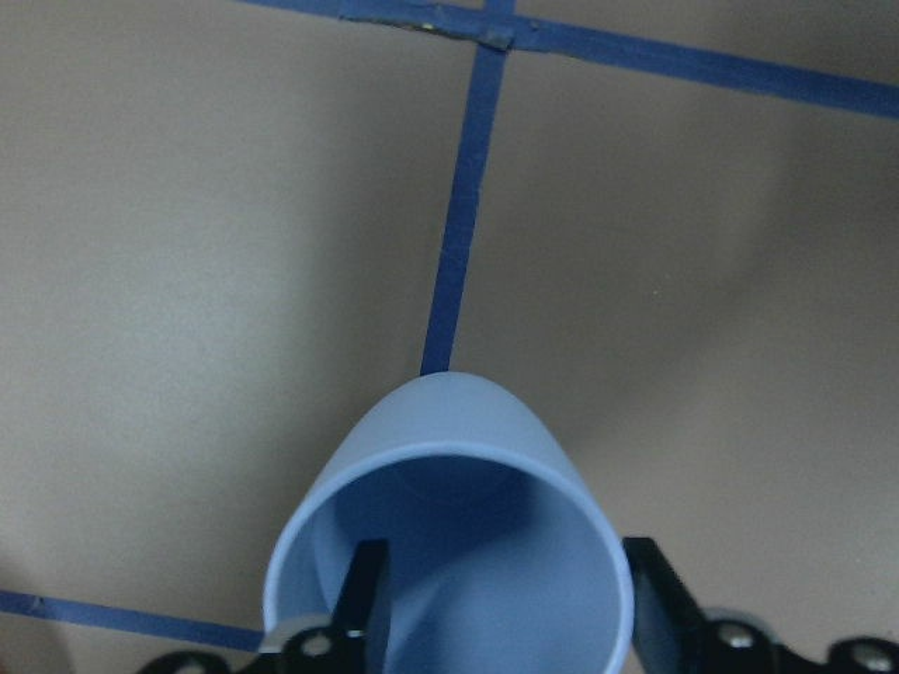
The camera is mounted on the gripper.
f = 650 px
Operator: how far from the cup at (510,576) are the gripper tips right now
Use meters.
Robot: 0.040 metres
